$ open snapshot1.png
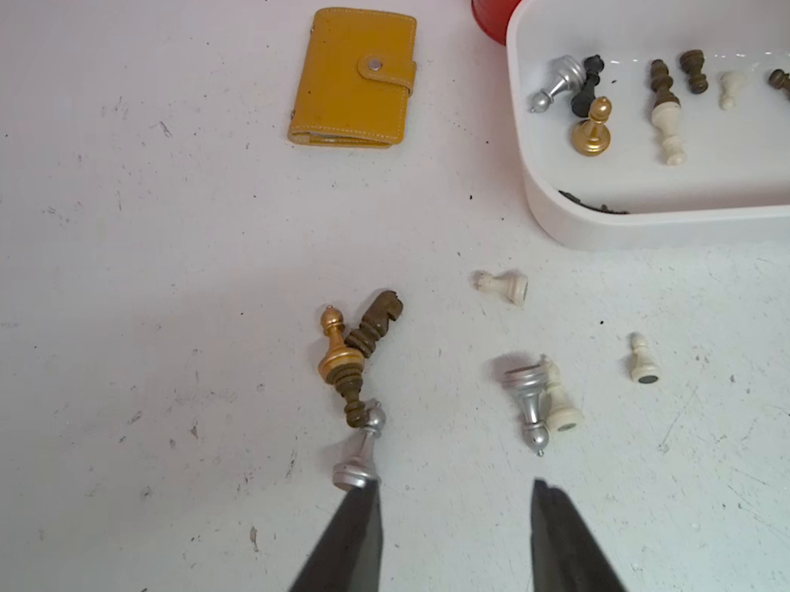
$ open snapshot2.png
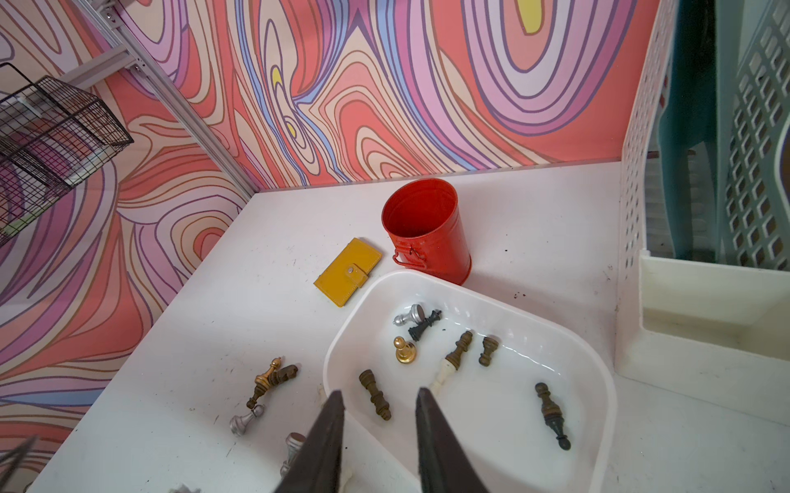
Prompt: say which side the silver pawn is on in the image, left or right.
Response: Left

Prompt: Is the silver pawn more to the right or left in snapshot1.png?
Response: Right

